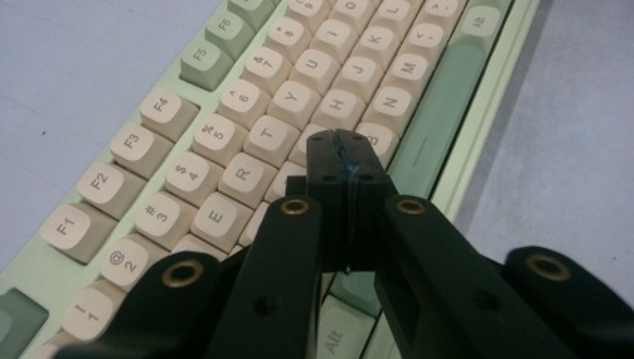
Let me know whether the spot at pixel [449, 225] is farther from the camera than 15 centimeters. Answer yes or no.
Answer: no
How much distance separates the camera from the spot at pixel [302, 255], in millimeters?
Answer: 63 millimeters
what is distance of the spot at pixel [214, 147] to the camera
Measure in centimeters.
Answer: 13 centimeters
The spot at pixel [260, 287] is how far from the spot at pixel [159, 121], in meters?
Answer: 0.10 meters
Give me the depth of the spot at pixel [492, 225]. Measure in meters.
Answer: 0.13 meters
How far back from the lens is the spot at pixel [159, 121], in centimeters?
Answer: 13 centimeters
